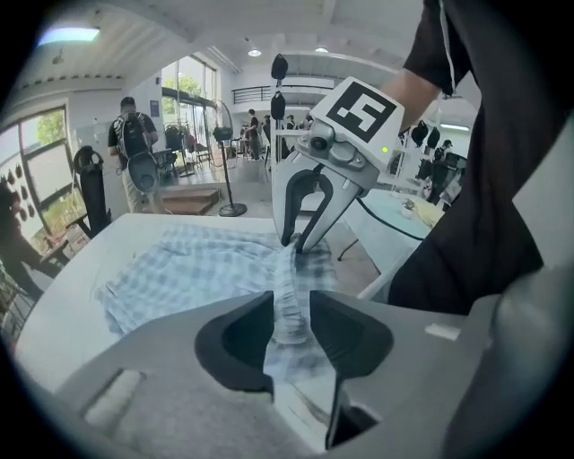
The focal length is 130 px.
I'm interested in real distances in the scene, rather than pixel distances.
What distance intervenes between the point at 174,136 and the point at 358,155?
461.9 centimetres

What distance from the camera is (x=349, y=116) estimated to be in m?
0.101

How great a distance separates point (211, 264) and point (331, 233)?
146.4cm

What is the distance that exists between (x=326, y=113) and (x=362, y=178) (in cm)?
7.7

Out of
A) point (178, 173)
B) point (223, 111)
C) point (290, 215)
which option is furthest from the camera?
point (223, 111)

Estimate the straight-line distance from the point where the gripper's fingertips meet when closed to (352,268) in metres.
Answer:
1.190

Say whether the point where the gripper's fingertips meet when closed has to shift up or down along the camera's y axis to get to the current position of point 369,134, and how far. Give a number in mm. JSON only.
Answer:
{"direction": "up", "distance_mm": 136}

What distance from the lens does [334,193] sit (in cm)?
14.0

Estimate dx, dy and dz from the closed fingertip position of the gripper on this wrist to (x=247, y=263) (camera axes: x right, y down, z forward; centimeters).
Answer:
(-6.6, 0.0, 7.2)

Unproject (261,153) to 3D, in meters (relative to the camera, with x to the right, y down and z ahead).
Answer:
(-0.961, -2.460, 4.316)

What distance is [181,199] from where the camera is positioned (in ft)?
6.370

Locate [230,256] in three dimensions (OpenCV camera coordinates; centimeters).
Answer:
(-8.7, 4.8, 19.0)

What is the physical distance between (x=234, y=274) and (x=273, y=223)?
5.72 inches

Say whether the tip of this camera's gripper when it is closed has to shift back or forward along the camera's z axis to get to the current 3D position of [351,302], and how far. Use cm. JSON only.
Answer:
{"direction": "back", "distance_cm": 3.7}

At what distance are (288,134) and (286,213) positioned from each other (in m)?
1.371

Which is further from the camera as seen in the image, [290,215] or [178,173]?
[178,173]

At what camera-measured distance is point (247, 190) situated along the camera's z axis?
7.231 feet

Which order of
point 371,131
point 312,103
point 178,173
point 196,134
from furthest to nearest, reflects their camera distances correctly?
point 196,134
point 178,173
point 312,103
point 371,131

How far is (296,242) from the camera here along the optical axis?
15.4 centimetres

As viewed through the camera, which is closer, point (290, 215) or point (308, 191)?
point (290, 215)

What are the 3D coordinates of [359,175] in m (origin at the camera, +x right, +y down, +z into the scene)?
(0.075, -0.053, 0.131)

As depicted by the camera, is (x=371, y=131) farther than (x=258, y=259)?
No

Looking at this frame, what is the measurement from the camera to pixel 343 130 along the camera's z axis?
10.7 cm

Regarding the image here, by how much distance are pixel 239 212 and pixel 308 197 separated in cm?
98.5

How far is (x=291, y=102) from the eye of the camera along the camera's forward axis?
133.9cm

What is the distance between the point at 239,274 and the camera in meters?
0.166

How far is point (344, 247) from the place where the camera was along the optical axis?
4.313 feet
